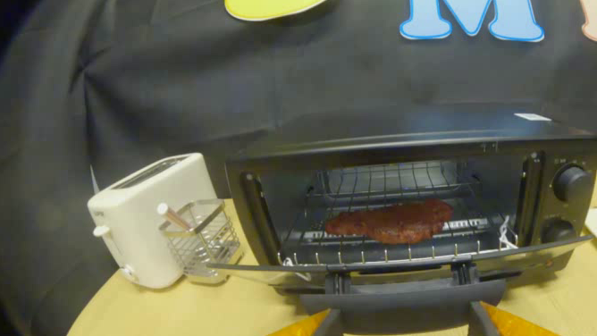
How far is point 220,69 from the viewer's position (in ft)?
2.123

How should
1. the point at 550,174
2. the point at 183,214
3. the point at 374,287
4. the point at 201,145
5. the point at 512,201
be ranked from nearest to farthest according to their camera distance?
the point at 374,287 < the point at 550,174 < the point at 512,201 < the point at 183,214 < the point at 201,145

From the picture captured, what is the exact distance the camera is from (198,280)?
0.415 meters

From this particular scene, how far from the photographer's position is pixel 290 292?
1.076 ft

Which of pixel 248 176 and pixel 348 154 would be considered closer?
pixel 348 154

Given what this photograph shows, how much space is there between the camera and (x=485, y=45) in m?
0.488

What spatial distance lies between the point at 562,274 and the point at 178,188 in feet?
1.978

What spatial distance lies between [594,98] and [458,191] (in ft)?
1.675

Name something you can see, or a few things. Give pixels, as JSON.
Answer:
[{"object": "small wire basket", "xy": [200, 238]}, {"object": "electric oven", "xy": [415, 199]}, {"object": "white toaster", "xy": [147, 217]}]

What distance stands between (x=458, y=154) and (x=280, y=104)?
0.502 metres

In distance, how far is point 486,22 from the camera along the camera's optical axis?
474 millimetres

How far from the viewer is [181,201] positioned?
47.9 centimetres

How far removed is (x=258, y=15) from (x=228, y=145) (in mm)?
358

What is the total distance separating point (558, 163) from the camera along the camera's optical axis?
0.173m

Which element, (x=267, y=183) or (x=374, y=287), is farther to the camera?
(x=267, y=183)

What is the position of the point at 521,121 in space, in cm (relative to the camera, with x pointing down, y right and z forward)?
(-6.0, 22.1, 22.2)

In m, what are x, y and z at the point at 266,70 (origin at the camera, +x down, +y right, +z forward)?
(-0.251, -0.087, 0.628)

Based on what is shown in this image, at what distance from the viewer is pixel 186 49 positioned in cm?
64.8
